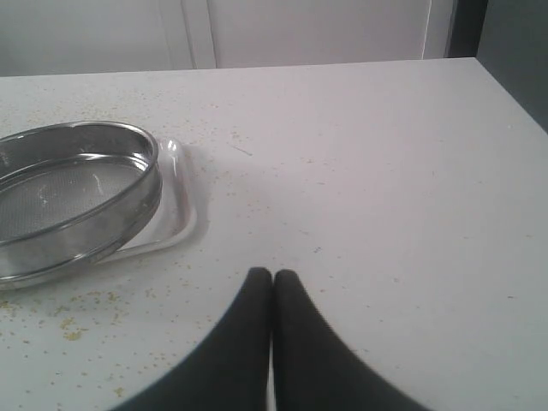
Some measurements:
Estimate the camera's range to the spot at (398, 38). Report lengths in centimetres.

That's 101.7 centimetres.

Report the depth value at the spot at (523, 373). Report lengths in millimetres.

Roughly 262 millimetres.

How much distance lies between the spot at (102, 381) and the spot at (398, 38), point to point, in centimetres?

approx 97.7 centimetres

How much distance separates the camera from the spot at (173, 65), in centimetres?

104.3 centimetres from the camera.

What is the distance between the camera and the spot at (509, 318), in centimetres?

That's 29.4 centimetres.

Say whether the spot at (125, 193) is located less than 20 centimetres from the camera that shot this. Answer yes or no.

No

